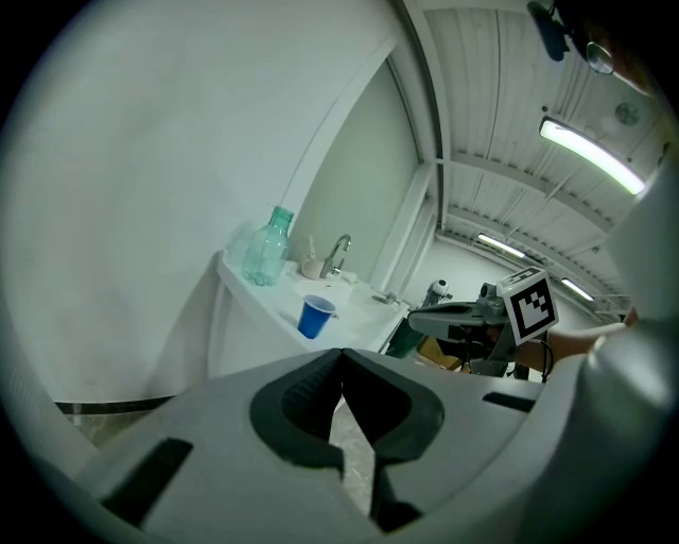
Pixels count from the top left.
The spot at (369, 171) or the cup seen at (314, 315): which one is nearer the camera?

The cup seen at (314, 315).

Using depth, how far is the cup seen at (314, 315) from the spot at (243, 313)? Report lengths in centimeters. No need to be exact. Write numbers in words.

Twenty-four centimetres.

For this image, determine the depth of the spot at (411, 258). Report lengths in centimeters. No need to be exact. Write numbers in words.

Two hundred ninety-three centimetres.

The spot at (453, 267) closer than the spot at (451, 148)? (Y/N)

N.

